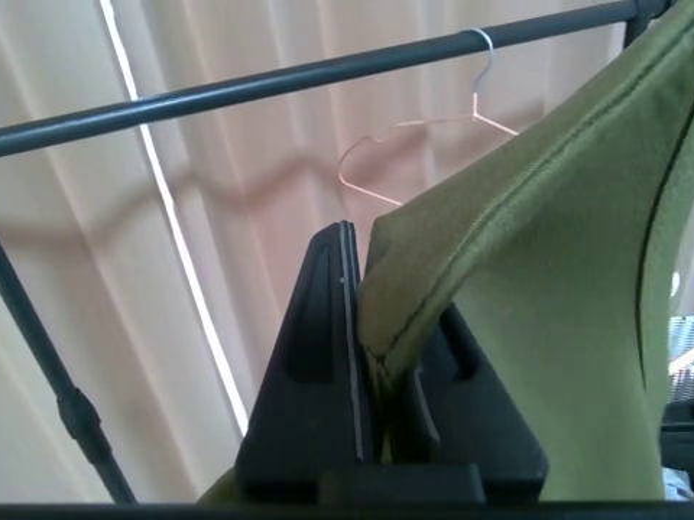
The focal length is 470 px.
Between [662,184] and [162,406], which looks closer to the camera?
[662,184]

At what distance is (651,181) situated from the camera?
121mm

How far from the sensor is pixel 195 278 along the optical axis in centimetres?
62.8

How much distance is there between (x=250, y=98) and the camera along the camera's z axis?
0.415 meters

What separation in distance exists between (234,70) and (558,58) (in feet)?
1.613

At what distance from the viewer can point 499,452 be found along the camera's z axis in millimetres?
74

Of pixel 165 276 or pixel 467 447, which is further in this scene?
pixel 165 276

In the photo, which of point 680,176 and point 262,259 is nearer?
point 680,176

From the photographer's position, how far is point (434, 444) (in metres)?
0.074

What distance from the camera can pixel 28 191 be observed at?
54.9 centimetres

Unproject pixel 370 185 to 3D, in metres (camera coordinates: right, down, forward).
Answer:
(0.034, -0.112, 0.715)

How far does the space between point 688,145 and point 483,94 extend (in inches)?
26.53

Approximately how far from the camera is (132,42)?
490 mm

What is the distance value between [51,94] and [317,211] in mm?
351

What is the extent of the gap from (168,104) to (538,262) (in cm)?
34.8

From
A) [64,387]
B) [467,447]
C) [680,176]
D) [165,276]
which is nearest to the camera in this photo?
[467,447]

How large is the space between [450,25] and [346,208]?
29.6cm

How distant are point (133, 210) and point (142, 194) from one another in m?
0.028

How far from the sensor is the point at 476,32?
18.11 inches

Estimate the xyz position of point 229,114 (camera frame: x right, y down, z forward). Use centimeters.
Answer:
(-15.3, -18.8, 60.6)

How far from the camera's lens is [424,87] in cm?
68.5

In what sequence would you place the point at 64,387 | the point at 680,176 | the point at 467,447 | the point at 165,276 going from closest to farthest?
the point at 467,447
the point at 680,176
the point at 64,387
the point at 165,276

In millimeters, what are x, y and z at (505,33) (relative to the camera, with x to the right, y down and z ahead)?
(155, -223, 472)
